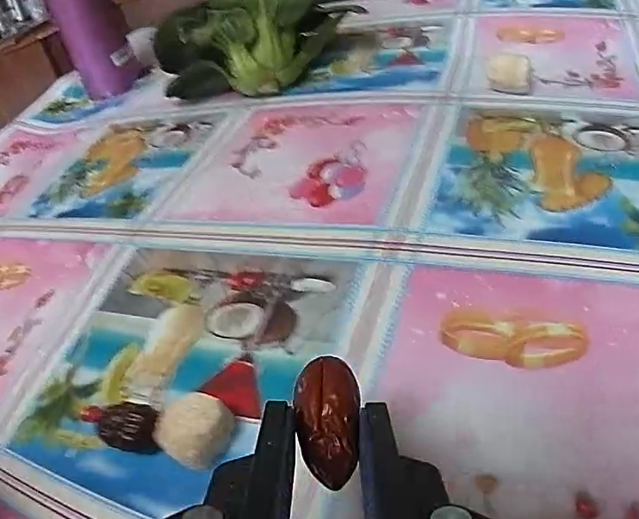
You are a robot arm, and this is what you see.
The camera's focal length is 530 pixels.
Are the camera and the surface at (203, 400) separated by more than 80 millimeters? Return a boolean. true
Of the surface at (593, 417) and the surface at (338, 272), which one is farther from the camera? surface at (338, 272)
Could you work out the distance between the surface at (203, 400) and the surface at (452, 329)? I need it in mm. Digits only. 91
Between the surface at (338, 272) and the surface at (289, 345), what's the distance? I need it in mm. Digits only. 41
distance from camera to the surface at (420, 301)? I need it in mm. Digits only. 201
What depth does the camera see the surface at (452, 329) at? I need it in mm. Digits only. 187
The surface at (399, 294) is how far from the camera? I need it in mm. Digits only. 206
